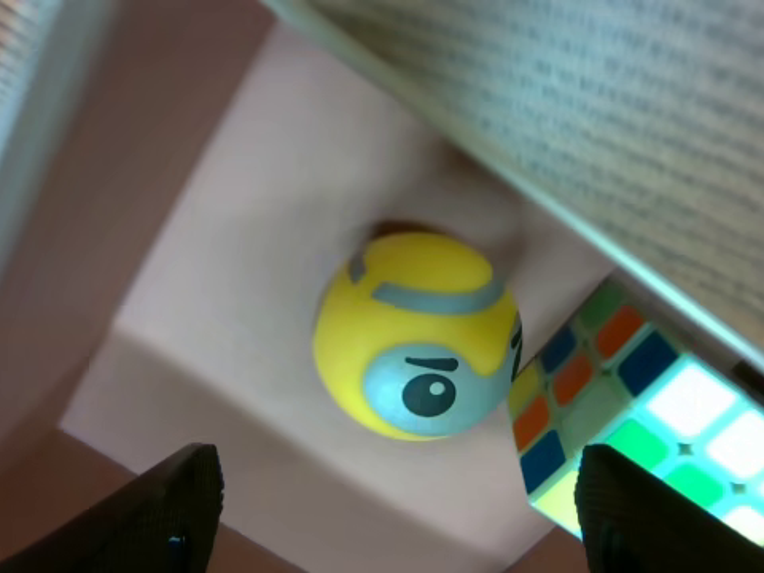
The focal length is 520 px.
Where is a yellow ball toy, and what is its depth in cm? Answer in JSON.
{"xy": [417, 335], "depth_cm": 12.4}
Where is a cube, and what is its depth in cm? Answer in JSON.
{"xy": [615, 387], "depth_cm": 13.3}
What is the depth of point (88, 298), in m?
0.155
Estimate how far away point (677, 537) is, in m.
0.062
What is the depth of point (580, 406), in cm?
14.2
